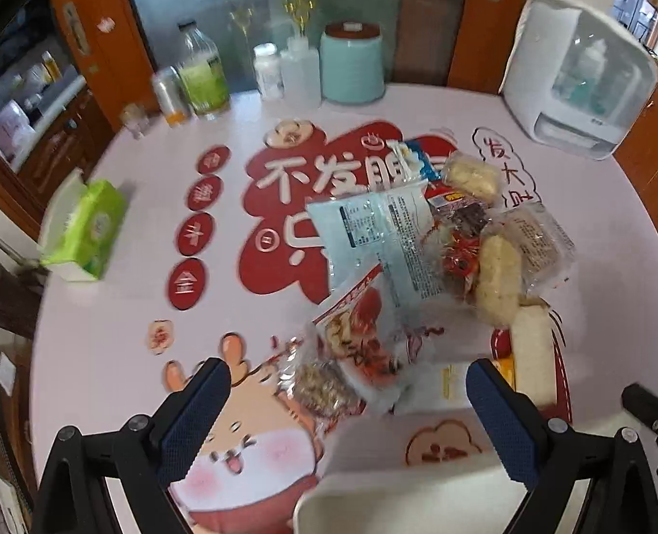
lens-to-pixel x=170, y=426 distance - 0.066 m
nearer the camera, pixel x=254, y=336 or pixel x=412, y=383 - pixel x=412, y=383
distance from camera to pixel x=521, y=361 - 0.236 m
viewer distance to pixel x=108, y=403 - 0.242 m
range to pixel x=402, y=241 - 0.266 m
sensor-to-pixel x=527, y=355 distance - 0.237 m
